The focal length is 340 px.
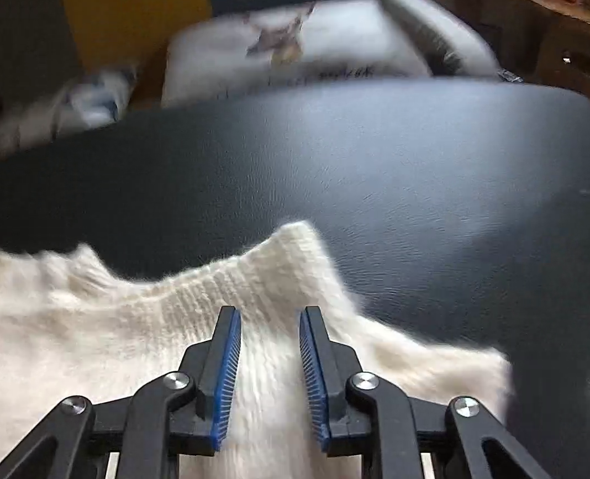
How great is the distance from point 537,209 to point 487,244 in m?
0.060

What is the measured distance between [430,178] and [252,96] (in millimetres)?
191

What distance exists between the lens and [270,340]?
5.39 inches

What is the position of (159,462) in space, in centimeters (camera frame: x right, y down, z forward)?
(-2.4, 4.2, 5.0)

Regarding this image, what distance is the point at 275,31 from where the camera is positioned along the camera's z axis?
55.7 cm

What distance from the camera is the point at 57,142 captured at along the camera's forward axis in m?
0.320

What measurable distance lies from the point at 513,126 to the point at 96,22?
3.013ft

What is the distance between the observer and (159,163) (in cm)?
26.5

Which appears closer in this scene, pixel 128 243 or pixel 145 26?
pixel 128 243

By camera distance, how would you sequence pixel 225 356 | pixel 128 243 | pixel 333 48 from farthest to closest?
pixel 333 48
pixel 128 243
pixel 225 356

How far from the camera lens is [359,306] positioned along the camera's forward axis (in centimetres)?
17.5

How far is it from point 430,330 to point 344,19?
61.9cm

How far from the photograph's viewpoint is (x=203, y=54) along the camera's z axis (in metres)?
0.567

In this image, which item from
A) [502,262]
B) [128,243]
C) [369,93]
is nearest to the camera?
[502,262]

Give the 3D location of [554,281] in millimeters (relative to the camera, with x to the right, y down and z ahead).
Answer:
(161, 28, 165)

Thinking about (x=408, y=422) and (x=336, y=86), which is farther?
(x=336, y=86)

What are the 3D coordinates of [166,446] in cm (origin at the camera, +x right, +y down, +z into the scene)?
(-2.5, 4.2, 5.6)

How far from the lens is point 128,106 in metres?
0.698

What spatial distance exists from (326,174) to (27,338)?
8.78 inches

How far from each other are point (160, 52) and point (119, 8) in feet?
0.554

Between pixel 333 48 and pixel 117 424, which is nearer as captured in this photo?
pixel 117 424

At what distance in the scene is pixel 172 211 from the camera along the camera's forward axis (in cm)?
23.0

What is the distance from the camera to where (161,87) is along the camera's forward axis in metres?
0.742
